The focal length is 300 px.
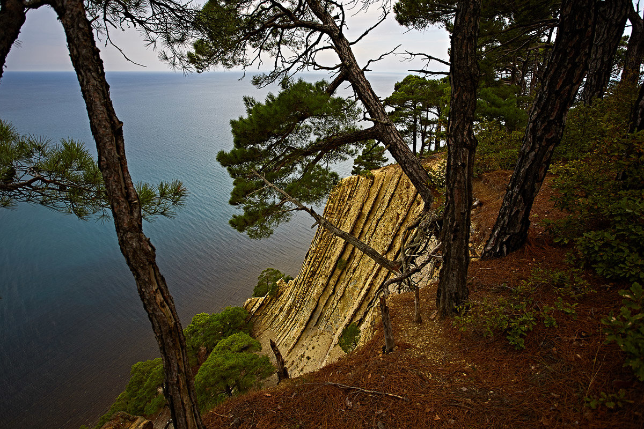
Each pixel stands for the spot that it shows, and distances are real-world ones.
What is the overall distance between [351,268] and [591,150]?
7.25 metres

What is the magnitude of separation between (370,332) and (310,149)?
12.8ft

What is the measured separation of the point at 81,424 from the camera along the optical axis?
32.6ft

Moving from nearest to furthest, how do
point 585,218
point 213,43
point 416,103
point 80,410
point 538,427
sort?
point 538,427, point 585,218, point 213,43, point 80,410, point 416,103

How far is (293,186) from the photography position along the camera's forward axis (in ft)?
19.7

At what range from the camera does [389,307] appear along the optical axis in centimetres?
539

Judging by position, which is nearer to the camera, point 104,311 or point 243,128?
point 243,128

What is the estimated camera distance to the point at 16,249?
1778 cm

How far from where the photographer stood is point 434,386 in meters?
3.05

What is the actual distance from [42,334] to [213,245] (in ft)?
28.0

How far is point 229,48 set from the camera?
5738 millimetres

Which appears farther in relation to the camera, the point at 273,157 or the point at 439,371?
the point at 273,157

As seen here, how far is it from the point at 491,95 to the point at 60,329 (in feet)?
68.5

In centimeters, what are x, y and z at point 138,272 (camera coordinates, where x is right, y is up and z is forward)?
(-156, -50, 253)

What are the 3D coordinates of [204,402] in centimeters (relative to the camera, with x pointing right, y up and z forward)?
(-338, -541, 857)

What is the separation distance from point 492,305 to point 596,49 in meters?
7.12

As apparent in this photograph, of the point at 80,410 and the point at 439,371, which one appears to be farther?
the point at 80,410

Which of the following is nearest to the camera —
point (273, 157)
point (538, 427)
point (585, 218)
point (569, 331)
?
point (538, 427)

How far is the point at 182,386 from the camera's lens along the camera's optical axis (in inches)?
106

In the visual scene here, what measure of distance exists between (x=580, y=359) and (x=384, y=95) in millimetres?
47815

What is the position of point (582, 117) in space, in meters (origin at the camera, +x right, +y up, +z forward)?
(5.84, 2.17, 6.67)

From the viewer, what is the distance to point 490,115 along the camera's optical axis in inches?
435

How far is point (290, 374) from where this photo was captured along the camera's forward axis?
31.8 feet
